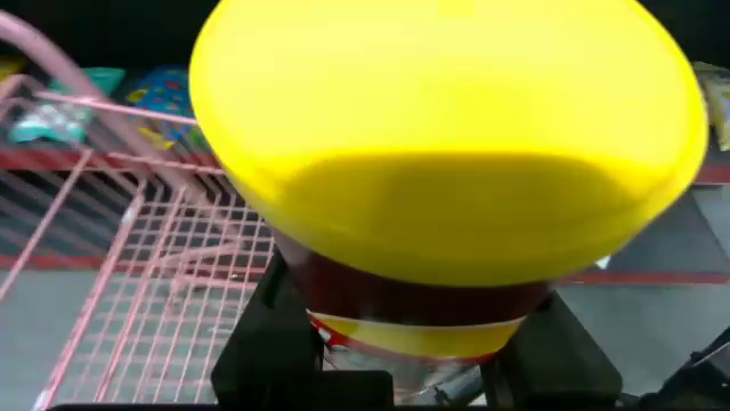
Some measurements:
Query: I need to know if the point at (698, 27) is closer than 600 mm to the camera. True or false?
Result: false
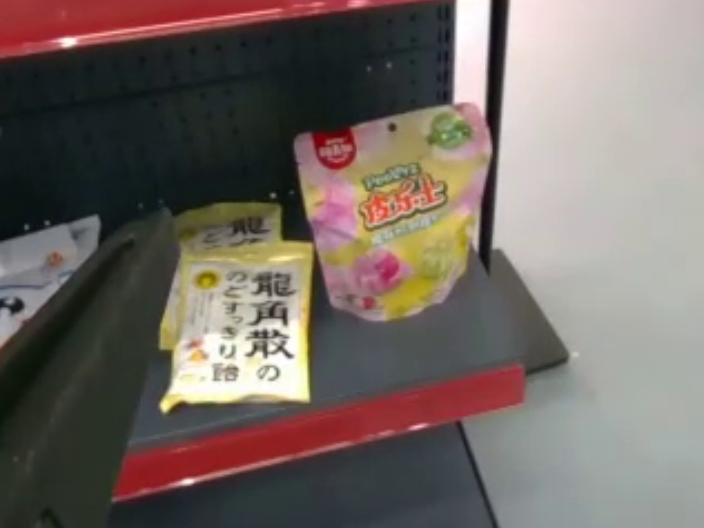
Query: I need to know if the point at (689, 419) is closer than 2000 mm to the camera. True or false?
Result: true
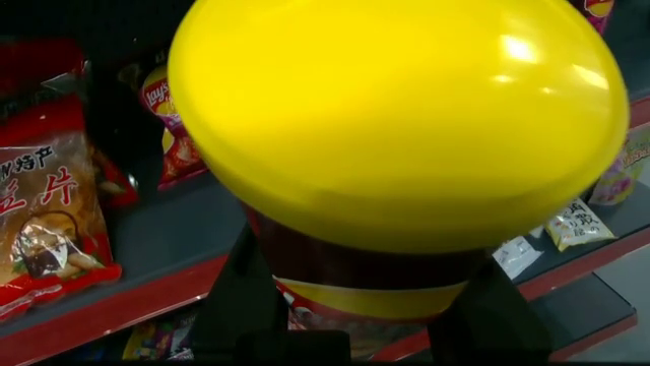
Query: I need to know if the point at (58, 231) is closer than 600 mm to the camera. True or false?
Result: true
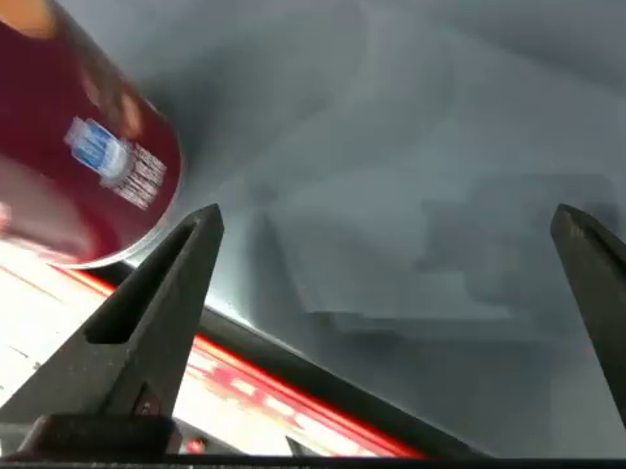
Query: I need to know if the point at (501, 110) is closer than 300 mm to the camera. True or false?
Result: true
